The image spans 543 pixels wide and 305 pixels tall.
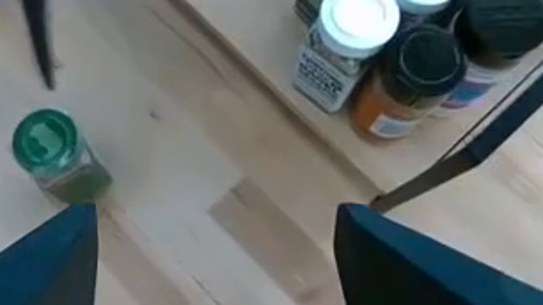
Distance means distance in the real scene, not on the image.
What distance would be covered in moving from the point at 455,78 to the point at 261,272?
0.665 ft

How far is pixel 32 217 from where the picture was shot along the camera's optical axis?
443mm

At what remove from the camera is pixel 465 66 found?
0.34 metres

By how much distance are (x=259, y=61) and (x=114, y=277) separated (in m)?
0.20

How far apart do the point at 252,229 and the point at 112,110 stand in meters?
0.15

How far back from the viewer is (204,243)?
45.1 centimetres

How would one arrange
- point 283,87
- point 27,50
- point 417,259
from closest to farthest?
point 417,259 → point 283,87 → point 27,50

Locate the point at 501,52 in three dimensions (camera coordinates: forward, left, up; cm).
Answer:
(34.3, -12.4, 5.6)

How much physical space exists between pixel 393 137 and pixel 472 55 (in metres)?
0.09

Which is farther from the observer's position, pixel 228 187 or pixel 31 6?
pixel 228 187

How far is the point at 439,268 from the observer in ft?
0.27

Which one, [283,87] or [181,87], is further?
[181,87]

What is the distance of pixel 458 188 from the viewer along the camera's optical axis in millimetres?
480

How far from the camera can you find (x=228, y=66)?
1.610 ft

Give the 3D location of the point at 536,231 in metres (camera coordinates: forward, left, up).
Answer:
(0.477, -0.195, -0.059)

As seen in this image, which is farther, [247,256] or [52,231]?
[247,256]

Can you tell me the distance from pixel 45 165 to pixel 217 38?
0.21 m

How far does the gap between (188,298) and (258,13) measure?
22.9cm

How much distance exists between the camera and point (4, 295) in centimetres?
6.5

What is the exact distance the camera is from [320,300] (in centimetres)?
44.8

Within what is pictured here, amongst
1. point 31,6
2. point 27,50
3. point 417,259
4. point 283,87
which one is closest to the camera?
point 417,259

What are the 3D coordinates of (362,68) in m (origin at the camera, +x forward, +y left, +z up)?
(0.363, -0.053, 0.052)

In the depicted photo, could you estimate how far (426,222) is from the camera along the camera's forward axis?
18.52 inches
